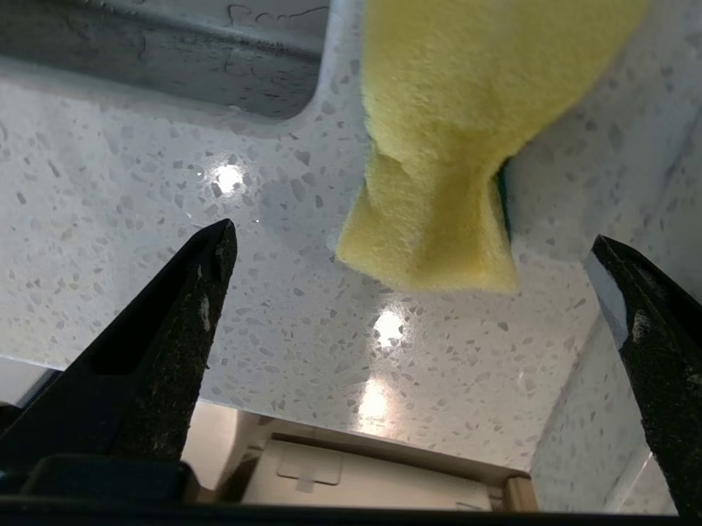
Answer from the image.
Tell which is farther away: the surface at (61, 63) or the surface at (17, 470). Answer in a sentence.

The surface at (61, 63) is more distant.

I need the actual distance from the surface at (264, 112) to the surface at (238, 382), not the on-screen one. Answer in cm. Answer in a sentence.

That's roughly 9.7 centimetres.

What distance separates the surface at (238, 382) from the camera, in cm? Tell me briefly.

Looks like 17.8 centimetres.

Work out how far the surface at (419, 378) is from the surface at (61, 63). Answer in cm. Tell me briefly.

16.0 centimetres or so.

What is the distance between the camera and the surface at (264, 112), in cm? Tell me briefly.

Approximately 15.0 centimetres.

